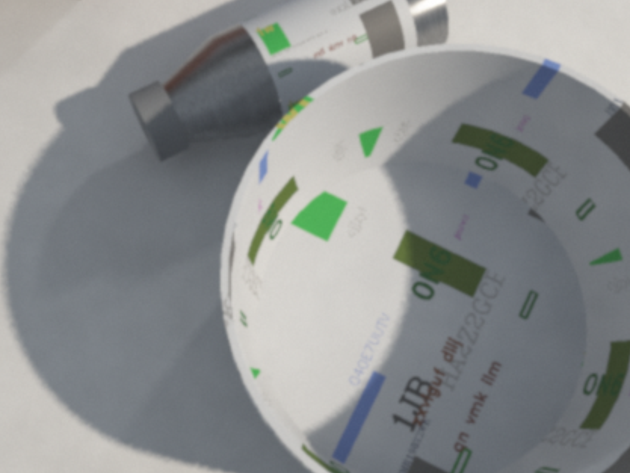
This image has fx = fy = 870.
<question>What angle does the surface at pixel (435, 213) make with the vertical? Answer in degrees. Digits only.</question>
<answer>90</answer>
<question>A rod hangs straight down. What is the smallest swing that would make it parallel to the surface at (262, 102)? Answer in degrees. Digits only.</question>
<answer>39</answer>
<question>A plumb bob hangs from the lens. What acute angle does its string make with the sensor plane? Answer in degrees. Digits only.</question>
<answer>74</answer>
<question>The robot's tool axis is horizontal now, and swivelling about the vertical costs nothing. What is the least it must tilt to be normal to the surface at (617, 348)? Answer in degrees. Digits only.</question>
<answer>13</answer>
